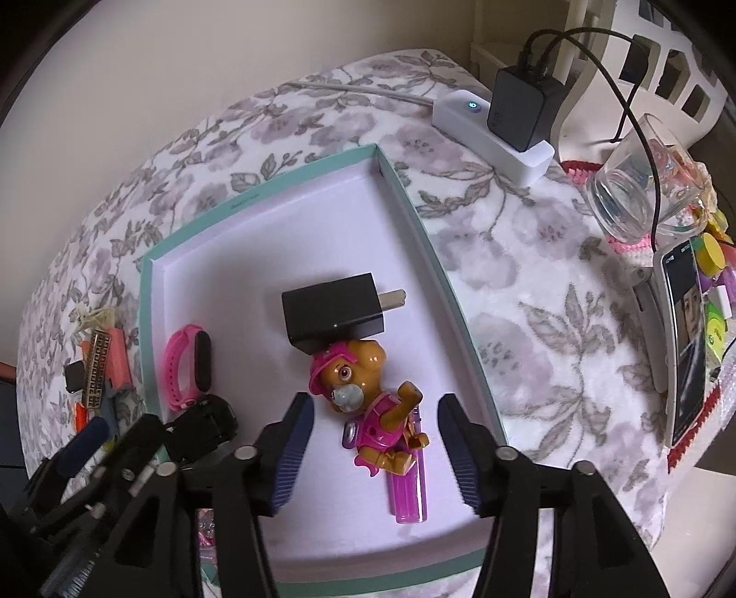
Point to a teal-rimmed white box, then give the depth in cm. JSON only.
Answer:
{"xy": [401, 195], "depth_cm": 18.1}

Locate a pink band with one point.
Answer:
(186, 368)

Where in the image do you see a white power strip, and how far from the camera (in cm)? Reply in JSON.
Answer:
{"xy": [477, 136], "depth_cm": 19.3}

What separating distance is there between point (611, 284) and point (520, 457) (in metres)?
0.19

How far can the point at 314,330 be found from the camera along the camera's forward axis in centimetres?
14.3

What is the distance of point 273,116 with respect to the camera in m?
0.26

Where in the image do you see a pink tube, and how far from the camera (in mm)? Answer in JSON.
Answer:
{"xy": [409, 497], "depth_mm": 145}

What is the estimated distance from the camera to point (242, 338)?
0.19 meters

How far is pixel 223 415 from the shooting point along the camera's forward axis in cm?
15.5

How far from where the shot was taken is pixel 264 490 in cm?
6.3

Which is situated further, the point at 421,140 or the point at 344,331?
the point at 421,140

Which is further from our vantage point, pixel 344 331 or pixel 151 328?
pixel 151 328

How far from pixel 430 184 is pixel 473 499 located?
216 mm

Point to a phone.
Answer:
[687,340]

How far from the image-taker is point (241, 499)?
55 millimetres

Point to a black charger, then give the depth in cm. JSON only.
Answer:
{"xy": [333, 315], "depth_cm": 14.4}

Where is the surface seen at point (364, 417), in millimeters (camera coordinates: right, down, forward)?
(-5, 48, 140)

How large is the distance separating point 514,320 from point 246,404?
19.3 centimetres

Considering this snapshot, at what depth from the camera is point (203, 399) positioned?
15.9 centimetres

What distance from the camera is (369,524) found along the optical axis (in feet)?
0.50

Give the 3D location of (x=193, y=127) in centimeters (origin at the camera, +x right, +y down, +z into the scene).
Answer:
(-27.5, -30.1, 28.8)

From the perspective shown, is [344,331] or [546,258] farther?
[546,258]

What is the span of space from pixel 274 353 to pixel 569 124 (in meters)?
0.34
